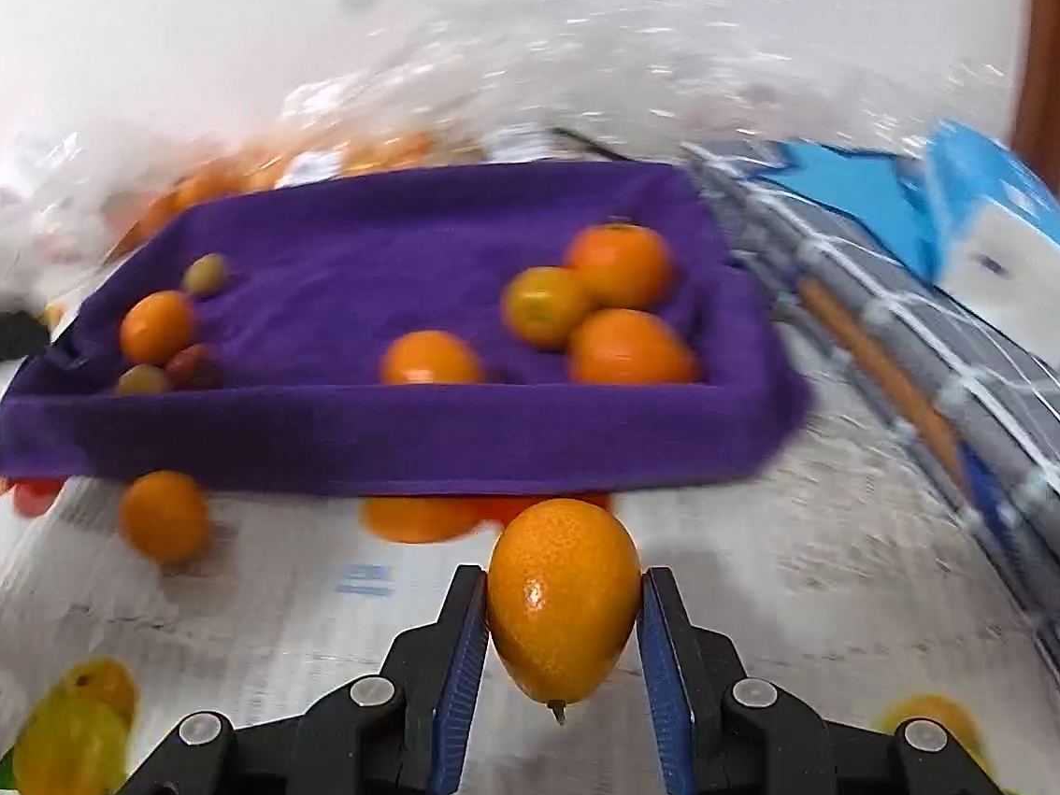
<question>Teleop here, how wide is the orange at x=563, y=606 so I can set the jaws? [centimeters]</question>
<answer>3.4cm.</answer>
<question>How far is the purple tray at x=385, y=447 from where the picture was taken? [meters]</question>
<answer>0.171m.</answer>
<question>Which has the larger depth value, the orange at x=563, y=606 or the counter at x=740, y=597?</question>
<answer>The counter.</answer>
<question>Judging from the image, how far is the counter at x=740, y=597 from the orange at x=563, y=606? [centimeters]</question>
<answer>7.3cm.</answer>
